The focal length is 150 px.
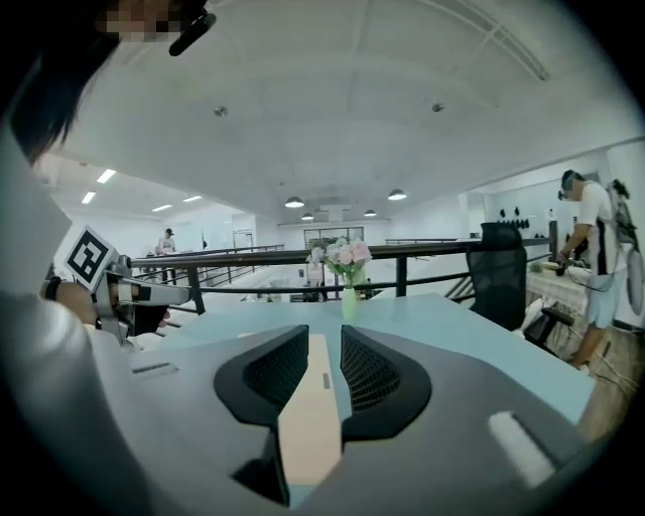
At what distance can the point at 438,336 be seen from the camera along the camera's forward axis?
14.49 inches

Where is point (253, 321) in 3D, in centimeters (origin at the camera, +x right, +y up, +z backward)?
(-27.7, -28.2, -54.6)

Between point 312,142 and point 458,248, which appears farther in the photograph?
point 312,142

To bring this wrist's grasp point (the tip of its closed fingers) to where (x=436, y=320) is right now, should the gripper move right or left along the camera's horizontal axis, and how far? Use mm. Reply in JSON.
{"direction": "right", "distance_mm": 421}

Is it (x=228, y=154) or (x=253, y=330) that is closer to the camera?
(x=253, y=330)

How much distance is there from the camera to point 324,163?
3914mm

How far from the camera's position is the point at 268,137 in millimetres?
2777

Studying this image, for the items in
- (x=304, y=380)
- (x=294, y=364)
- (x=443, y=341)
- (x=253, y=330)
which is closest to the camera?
(x=294, y=364)

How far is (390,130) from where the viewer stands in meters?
2.691

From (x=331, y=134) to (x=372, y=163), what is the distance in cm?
160.2

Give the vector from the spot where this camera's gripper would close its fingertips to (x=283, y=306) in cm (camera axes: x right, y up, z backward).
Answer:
(-18.1, -21.3, -58.8)

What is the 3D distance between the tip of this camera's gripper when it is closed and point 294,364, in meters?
0.032

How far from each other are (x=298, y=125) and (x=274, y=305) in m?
3.418

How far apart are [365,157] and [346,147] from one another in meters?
0.679

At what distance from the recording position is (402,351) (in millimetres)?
64

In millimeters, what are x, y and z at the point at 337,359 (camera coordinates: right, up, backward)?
(36, -277, -343)

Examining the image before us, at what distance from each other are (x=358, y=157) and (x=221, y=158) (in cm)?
336.8

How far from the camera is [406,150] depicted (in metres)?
3.257

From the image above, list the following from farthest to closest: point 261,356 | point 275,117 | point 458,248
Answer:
1. point 275,117
2. point 458,248
3. point 261,356

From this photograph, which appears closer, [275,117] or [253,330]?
[253,330]

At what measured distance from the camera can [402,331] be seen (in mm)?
435

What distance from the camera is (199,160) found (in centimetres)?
211.6

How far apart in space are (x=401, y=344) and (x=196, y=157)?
11.562ft

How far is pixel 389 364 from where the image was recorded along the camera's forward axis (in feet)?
0.188

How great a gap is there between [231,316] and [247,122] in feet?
11.255

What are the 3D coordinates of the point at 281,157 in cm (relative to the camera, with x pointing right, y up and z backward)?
(-106.5, 242.5, -350.6)

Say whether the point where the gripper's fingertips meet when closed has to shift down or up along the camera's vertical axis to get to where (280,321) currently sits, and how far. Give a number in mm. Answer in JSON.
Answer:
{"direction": "down", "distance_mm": 222}
